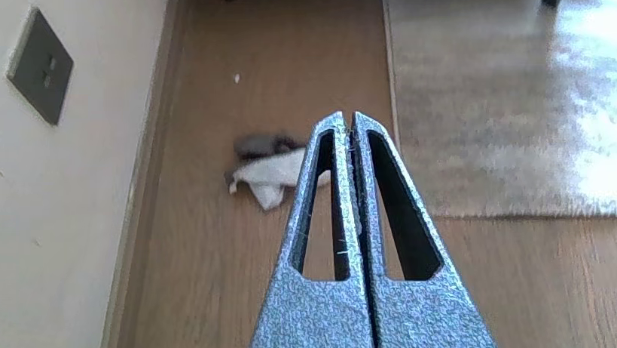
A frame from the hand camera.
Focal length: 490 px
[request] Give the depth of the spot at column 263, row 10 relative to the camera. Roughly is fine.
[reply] It's about 99 centimetres away.
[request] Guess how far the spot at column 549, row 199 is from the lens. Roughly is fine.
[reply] Somewhere near 80 centimetres.
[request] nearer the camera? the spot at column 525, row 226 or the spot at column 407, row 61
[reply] The spot at column 525, row 226, I think.
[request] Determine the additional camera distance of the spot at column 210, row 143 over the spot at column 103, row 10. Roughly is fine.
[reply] The spot at column 210, row 143 sits 23 centimetres further back.
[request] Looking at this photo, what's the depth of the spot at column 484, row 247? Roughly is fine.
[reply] The spot at column 484, row 247 sits about 77 centimetres away.
